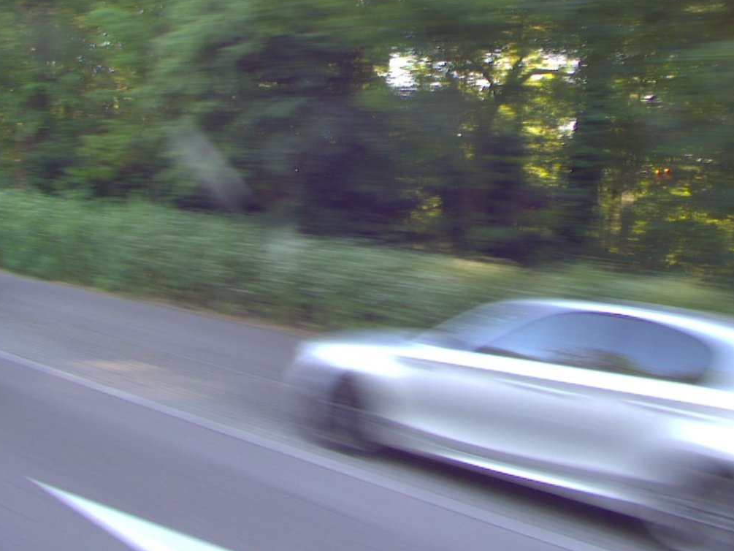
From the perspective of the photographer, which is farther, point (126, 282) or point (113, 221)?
point (113, 221)

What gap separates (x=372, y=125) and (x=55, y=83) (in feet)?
41.4

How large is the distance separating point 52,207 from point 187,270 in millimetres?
5312

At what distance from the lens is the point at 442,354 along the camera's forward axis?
203 inches

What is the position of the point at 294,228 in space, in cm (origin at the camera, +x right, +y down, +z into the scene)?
(-140, -87, 1377)

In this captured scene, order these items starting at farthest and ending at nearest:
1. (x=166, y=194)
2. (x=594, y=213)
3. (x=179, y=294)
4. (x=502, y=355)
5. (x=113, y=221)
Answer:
(x=594, y=213) > (x=166, y=194) > (x=113, y=221) > (x=179, y=294) > (x=502, y=355)

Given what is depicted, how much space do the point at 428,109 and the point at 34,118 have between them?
13.1 meters

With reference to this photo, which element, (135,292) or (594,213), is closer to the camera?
(135,292)

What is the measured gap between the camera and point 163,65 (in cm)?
1289

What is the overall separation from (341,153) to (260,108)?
1532mm

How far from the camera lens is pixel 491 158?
1448 cm

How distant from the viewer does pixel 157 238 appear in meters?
13.2

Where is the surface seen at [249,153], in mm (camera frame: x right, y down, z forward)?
(-2015, -2005, 12230)

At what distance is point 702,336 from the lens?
14.5ft

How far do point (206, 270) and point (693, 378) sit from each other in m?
9.30

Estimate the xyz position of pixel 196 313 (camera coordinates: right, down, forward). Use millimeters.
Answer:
(-2880, 600, 12190)

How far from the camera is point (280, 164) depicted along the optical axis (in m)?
11.6

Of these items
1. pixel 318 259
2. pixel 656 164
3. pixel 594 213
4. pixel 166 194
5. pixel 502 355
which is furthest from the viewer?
pixel 594 213

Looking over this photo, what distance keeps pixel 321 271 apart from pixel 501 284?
290 cm

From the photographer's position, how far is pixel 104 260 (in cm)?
1395

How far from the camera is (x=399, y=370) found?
5301 millimetres

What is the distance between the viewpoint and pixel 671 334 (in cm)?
454

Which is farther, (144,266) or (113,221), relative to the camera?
(113,221)
